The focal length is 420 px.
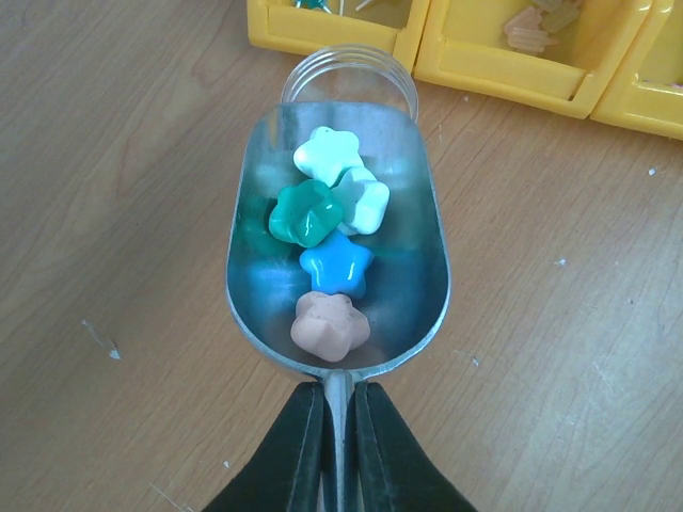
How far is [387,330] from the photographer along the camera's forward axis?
0.116m

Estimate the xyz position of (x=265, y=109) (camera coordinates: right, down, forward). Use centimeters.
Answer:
(-5.5, -11.3, 31.7)

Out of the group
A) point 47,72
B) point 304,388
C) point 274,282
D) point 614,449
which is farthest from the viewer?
point 47,72

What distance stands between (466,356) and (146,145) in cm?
27.9

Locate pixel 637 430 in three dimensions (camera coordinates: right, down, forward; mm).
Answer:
(190, 109, 261)

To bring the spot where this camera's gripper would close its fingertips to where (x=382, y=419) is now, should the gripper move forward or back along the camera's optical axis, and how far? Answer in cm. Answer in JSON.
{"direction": "back", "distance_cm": 2.3}

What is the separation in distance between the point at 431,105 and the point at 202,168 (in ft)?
0.584

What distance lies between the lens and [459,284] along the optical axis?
0.285 m

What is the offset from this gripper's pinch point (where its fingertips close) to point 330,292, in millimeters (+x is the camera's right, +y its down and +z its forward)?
(-3, -24, 29)

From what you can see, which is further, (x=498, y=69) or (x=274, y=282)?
(x=498, y=69)

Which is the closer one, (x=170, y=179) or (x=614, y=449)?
(x=614, y=449)

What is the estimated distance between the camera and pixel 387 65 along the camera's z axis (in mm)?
176

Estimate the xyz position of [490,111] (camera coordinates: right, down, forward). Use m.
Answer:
(0.114, -0.109, 0.308)

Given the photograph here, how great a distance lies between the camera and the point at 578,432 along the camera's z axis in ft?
0.862

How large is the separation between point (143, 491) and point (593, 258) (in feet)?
1.109

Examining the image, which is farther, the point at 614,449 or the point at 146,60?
the point at 146,60

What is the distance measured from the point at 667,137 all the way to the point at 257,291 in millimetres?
304

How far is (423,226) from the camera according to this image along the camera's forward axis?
4.79 inches

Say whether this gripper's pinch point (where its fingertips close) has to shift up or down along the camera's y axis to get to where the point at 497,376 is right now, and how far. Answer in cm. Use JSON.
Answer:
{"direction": "down", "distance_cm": 4.3}

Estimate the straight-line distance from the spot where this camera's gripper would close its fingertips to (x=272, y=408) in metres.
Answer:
0.196

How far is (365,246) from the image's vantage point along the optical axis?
0.437ft

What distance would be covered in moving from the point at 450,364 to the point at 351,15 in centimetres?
27.4

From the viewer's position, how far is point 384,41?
277 millimetres

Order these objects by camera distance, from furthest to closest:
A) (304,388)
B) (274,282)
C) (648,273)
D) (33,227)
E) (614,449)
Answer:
(33,227) > (648,273) > (614,449) > (274,282) > (304,388)

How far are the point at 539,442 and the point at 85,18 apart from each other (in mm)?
468

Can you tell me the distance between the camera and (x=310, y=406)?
0.255 feet

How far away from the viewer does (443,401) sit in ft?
0.888
